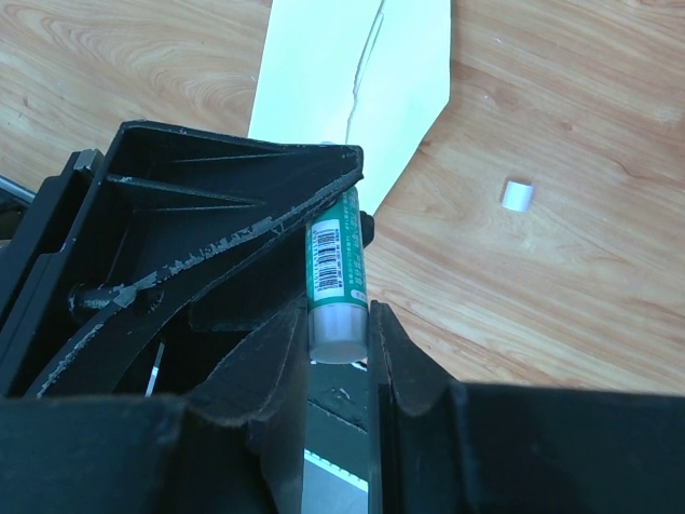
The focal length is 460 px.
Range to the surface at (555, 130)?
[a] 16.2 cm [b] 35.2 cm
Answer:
b
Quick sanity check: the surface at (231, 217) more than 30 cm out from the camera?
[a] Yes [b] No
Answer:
b
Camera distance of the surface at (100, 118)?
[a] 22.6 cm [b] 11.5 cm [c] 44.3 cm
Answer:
c
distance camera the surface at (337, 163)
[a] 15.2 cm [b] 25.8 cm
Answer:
a
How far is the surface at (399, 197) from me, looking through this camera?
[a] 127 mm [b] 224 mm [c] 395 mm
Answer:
c
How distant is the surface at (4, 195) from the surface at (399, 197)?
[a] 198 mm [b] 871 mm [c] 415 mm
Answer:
c
